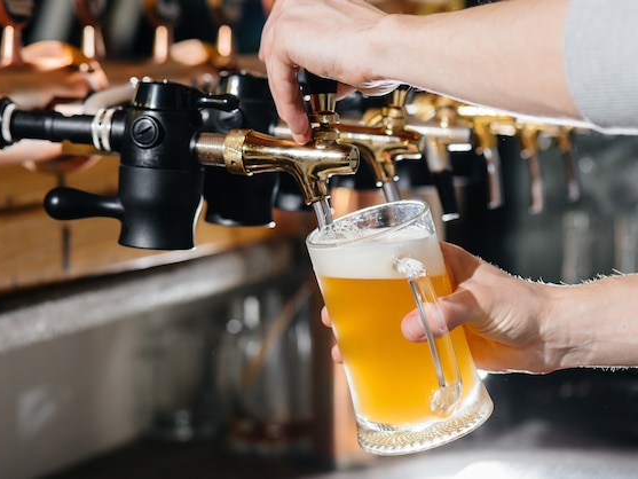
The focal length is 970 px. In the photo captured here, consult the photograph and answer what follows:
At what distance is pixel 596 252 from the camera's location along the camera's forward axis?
114 inches

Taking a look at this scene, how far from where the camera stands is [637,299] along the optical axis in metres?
1.10

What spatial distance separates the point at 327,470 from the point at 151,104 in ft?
3.56

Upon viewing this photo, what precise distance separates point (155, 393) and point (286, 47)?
135 centimetres

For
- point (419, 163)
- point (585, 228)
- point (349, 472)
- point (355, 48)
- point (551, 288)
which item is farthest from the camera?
point (585, 228)

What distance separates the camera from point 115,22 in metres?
2.04

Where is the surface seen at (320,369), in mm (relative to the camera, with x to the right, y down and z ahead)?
(2, 252, 1881)

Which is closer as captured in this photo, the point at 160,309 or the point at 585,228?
the point at 160,309

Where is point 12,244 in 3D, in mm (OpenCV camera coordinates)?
(-440, 7, 1389)

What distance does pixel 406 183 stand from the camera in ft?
4.65

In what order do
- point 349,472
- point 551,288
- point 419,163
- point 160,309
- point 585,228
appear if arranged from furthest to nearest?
1. point 585,228
2. point 160,309
3. point 349,472
4. point 419,163
5. point 551,288

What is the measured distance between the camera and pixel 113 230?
5.35 feet

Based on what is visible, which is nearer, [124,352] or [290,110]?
[290,110]

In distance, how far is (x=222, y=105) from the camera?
2.93 ft

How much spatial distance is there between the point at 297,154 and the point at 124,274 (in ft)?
3.02

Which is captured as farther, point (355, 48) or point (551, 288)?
point (551, 288)

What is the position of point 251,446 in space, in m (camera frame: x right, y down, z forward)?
(-0.14, 0.41, 1.95)

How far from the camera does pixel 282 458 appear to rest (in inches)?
74.4

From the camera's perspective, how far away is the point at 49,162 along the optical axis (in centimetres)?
122

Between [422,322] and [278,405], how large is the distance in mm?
1203

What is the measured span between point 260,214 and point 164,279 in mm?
812

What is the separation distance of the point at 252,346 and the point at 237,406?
13 centimetres

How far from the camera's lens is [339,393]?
1.85 meters
